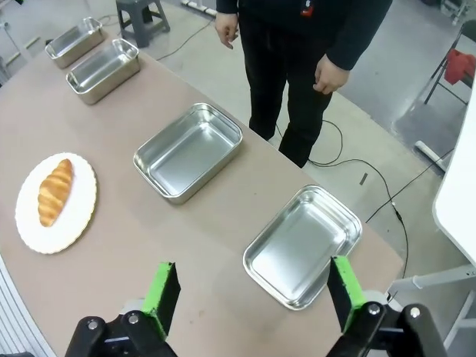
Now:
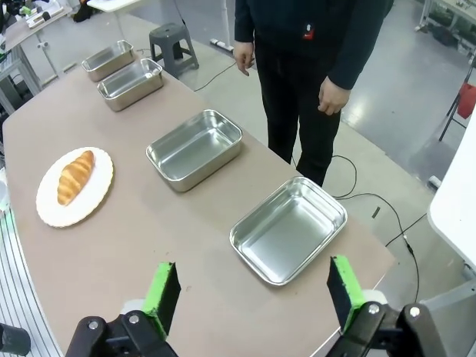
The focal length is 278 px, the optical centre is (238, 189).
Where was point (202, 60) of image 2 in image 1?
[173, 22]
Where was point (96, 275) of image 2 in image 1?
[99, 305]
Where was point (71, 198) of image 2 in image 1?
[54, 217]
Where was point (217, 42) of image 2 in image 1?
[188, 3]
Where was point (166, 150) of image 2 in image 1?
[154, 153]
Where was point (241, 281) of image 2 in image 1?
[256, 300]
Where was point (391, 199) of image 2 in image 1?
[378, 165]
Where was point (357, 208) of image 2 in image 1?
[345, 175]
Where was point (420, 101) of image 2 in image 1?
[403, 62]
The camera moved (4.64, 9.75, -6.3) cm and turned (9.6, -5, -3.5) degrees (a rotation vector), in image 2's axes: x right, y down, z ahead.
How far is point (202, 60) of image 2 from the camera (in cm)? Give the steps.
Same point in image 1: (173, 22)
Lens distortion: too large to triangulate
Estimated depth ≈ 244.7 cm
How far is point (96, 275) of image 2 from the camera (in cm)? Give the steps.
Same point in image 1: (99, 305)
Lens distortion: too large to triangulate
Estimated depth ≈ 47.0 cm
